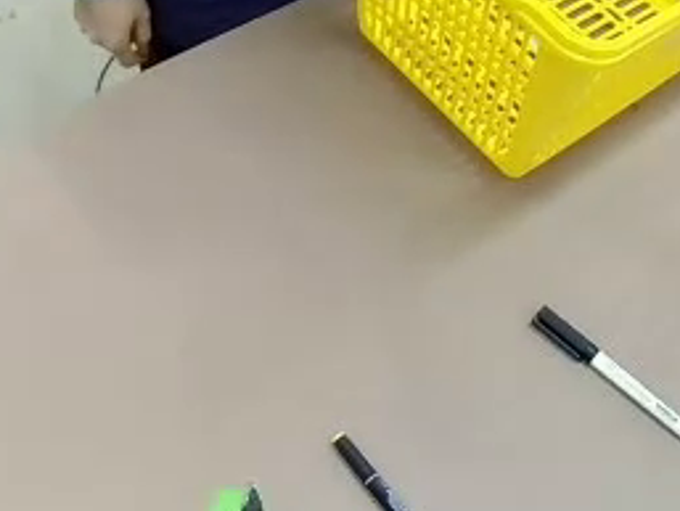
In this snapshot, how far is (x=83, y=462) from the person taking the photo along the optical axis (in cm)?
56.7

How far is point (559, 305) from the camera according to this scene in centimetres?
66.3

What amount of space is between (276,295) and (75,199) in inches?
6.23

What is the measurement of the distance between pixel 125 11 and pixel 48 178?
0.196 meters

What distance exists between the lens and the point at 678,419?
0.626 meters

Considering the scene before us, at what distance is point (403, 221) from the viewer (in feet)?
2.240

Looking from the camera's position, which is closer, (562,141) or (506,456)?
(506,456)

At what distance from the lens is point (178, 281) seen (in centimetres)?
63.6

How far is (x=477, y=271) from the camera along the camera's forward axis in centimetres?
67.0

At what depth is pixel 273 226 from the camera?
2.193ft

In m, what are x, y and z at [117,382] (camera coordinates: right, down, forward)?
(-0.142, 0.080, 0.596)

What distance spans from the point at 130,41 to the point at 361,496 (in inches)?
18.09

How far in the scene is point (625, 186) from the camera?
0.724 meters

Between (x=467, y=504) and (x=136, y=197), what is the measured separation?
0.306 meters

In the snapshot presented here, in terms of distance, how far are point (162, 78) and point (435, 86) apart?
208 mm

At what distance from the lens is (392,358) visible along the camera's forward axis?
2.060 ft

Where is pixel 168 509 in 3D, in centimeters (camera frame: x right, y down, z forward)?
(-10.5, 15.2, 55.9)

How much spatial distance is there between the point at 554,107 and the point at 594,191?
5.33 inches

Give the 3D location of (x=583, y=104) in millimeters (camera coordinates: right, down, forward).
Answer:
(166, -103, 637)
